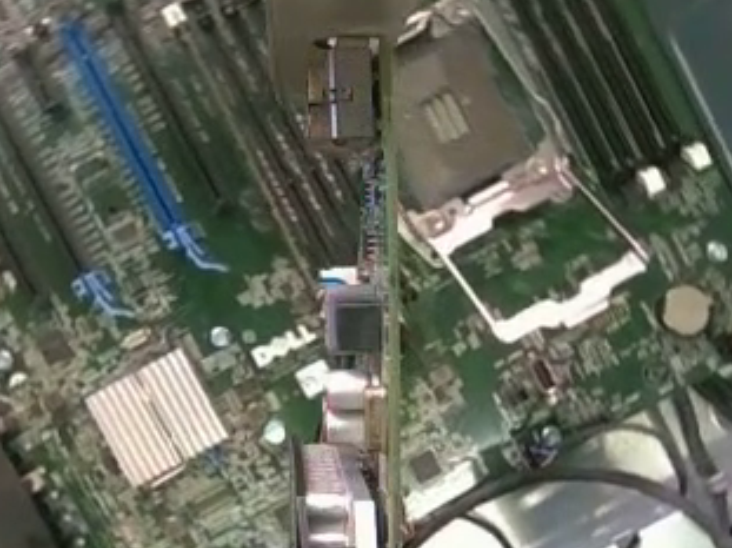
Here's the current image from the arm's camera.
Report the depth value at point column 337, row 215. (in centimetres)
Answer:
roughly 37.1 cm
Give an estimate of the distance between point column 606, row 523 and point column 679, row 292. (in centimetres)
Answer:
roughly 10.1 cm
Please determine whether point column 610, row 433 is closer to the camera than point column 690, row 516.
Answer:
no
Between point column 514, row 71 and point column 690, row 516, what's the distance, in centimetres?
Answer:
roughly 18.2 cm
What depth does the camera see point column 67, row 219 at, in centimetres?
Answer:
roughly 36.5 cm
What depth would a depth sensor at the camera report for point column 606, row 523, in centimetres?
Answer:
roughly 39.3 cm
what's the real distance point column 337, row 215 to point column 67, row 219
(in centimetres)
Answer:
roughly 10.8 cm
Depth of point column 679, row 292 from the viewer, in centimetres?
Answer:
roughly 38.1 cm
